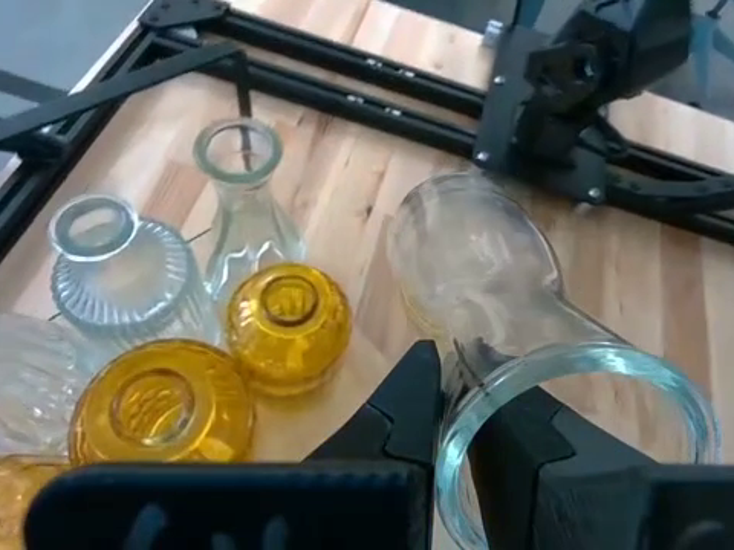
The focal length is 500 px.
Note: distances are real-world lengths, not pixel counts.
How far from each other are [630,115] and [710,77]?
2028mm

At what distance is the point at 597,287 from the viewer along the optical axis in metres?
0.414

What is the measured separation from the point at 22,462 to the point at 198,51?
0.184 metres

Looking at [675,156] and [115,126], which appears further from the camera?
[675,156]

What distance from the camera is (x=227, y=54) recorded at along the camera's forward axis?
0.242 meters

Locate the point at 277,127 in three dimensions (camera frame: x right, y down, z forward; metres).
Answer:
(-0.079, -0.132, 0.452)

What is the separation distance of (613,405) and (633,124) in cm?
32.1

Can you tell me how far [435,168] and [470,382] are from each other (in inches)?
15.29

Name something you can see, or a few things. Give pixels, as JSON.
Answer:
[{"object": "clear vase", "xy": [491, 291]}]

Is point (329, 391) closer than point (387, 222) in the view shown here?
Yes

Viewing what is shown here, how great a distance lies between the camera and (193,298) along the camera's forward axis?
0.783 feet

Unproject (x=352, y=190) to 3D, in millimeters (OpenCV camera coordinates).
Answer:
(-12, -73, 430)

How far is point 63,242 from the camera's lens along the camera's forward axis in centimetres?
19.6

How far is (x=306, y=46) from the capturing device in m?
0.479

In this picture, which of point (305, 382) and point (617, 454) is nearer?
point (617, 454)

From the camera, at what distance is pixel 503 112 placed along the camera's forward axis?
45.9 cm

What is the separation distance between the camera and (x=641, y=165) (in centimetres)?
47.4

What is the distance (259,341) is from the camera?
0.222 metres
